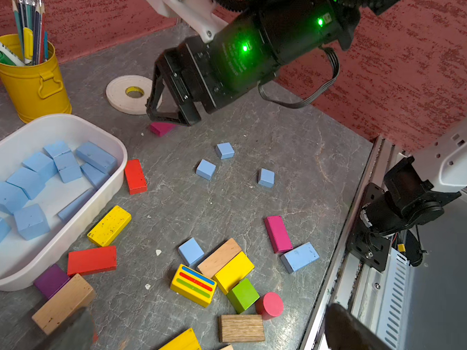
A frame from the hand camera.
Prompt: Looking down the gripper's axis, how far ahead of the tips is the magenta block located at [280, 240]?
1: 254 millimeters 2: 384 millimeters
Response: 1

Prompt: Side offset from my fingertips to the wooden block located at [75, 296]?
1: 160 millimeters left 2: 160 millimeters right
Response: 1

Prompt: If the hand keeps moving straight where it points, how far until the fingertips are level with the wooden block located at [75, 296]?
1: 677 millimeters 2: 228 millimeters 3: 393 millimeters 4: 133 millimeters
Response: 4

